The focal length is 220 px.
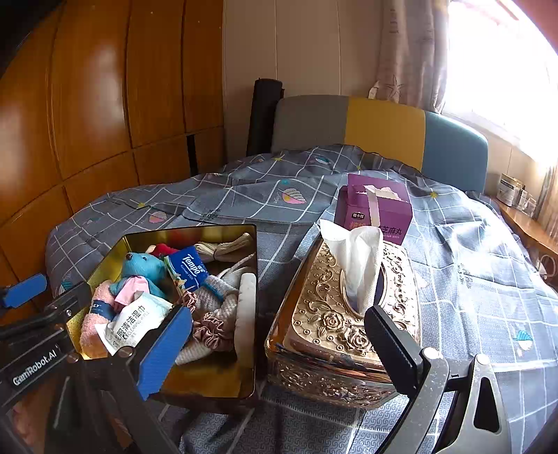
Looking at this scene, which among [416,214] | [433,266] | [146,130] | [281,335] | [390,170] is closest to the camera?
[281,335]

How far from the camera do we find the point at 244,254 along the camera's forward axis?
1.130 ft

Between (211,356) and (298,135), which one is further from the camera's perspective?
(298,135)

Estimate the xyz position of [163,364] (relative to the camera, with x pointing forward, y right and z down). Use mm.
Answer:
(69, -47, 50)

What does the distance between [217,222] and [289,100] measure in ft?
2.884

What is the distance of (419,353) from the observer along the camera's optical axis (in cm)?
6.1

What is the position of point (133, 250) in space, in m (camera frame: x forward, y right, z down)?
(0.367, -0.295, 0.013)

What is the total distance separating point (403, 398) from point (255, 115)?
131.5 centimetres

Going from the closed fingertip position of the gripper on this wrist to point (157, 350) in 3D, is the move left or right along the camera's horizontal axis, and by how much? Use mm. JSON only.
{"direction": "left", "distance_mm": 48}

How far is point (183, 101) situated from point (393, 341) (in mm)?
1369

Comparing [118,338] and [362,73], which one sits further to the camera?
[362,73]

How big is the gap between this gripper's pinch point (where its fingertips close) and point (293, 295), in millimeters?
48

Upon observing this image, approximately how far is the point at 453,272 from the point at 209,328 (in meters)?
0.428

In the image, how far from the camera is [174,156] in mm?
1051

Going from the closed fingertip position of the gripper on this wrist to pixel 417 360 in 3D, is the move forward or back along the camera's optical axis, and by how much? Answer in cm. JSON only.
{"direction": "back", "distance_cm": 7.1}

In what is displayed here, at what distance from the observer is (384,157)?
822 millimetres

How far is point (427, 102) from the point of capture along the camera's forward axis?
2.313ft

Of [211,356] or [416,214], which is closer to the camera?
[211,356]

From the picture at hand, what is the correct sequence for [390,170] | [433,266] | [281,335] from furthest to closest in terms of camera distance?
1. [390,170]
2. [433,266]
3. [281,335]

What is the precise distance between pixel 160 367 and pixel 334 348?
0.104 m

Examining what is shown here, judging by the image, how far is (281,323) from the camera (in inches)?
6.00

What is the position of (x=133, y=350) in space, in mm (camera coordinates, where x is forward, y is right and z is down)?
(60, -55, 41)

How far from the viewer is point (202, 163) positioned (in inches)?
49.89

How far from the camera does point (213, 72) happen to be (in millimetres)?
1059

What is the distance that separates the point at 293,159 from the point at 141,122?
77.8 cm

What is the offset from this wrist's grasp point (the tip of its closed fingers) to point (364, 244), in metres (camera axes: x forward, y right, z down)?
(0.024, 0.065, -0.036)

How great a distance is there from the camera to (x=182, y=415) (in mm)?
151
